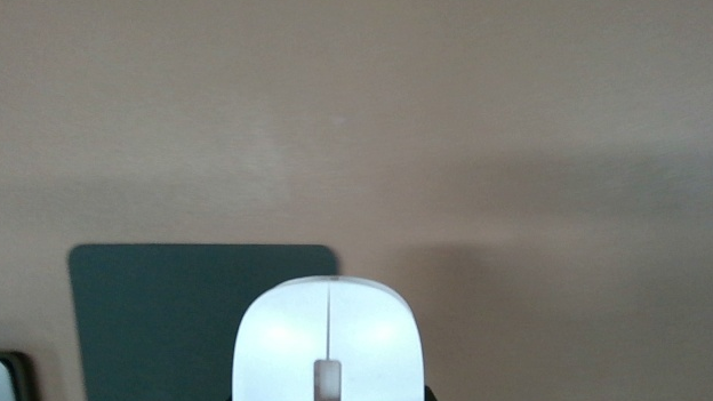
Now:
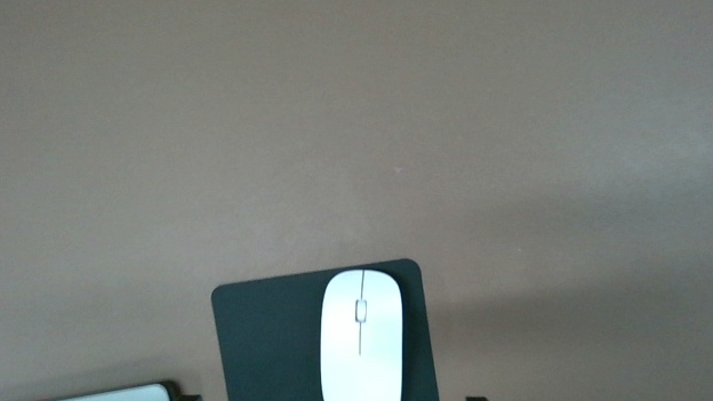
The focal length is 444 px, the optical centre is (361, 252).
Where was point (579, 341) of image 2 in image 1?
[542, 387]
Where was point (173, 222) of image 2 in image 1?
[28, 146]
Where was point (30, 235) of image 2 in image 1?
out of view
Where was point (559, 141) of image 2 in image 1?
[571, 114]
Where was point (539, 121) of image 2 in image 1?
[549, 81]
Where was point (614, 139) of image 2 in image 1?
[648, 125]
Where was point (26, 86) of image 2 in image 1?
out of view
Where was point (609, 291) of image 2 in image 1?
[595, 332]
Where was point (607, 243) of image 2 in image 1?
[606, 269]
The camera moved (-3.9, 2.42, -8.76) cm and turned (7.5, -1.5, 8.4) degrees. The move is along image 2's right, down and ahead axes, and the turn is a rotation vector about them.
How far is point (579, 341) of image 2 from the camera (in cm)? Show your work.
Match in image 1: (542, 387)
Lens distortion: small
Without the rotation = (542, 387) rotated by (-7.5, 1.5, -8.4) degrees = (588, 424)
Disparity in y = 424 - 341 = 83 px
Pixels from centre = 424 - 252 = 172 px
Depth = (focal length * move down - pixels from centre * move ahead) / disparity = (444 * 2.42 - 172 * (-8.76)) / 83 = (1074.48 - (-1506.72)) / 83 = 2581.2 / 83 = 31.1 cm
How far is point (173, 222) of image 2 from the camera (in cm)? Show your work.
Match in image 1: (28, 146)
Lens distortion: small
Without the rotation = (28, 146) rotated by (-7.5, 1.5, -8.4) degrees = (43, 254)
Disparity in x = 43 - 173 = -130 px
Pixels from centre = 43 - 361 = -318 px
Depth = (focal length * move right - pixels from centre * move ahead) / disparity = (444 * (-3.9) - (-318) * (-8.76)) / (-130) = (-1731.6 - 2785.68) / (-130) = -4517.28 / (-130) = 34.7 cm
